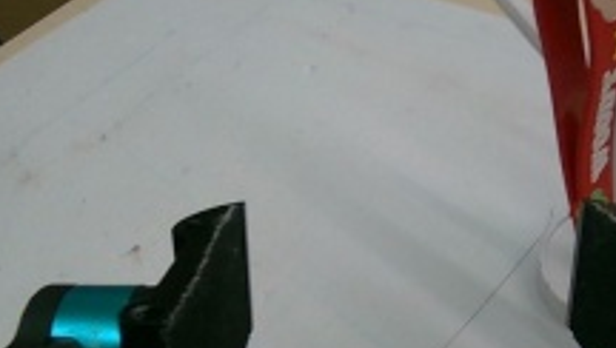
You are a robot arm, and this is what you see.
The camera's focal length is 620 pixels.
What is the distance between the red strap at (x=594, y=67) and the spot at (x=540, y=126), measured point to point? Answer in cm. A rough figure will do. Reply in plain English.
17 centimeters
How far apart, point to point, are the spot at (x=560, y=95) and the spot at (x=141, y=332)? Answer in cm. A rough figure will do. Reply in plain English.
Straight line: 12 centimeters.
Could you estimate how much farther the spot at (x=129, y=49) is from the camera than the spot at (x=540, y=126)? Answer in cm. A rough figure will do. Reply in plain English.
That's about 20 centimeters.
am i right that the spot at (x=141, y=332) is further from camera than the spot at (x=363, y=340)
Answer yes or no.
no
